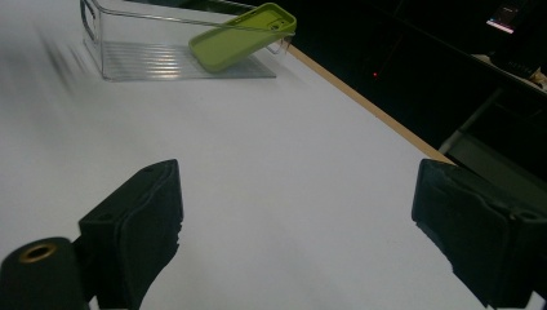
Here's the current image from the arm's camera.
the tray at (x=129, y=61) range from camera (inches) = 13
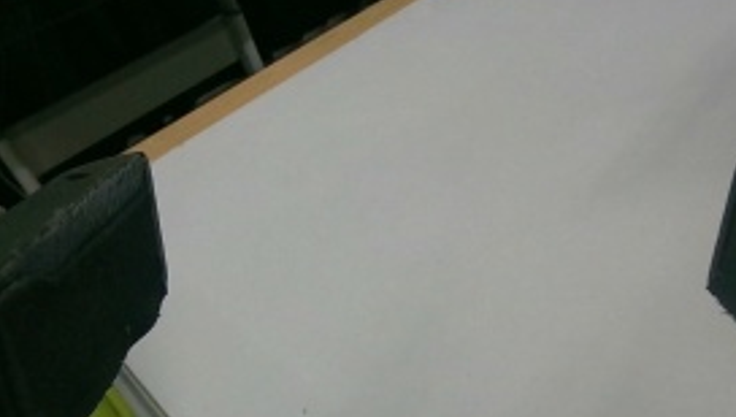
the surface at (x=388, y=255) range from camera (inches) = 12
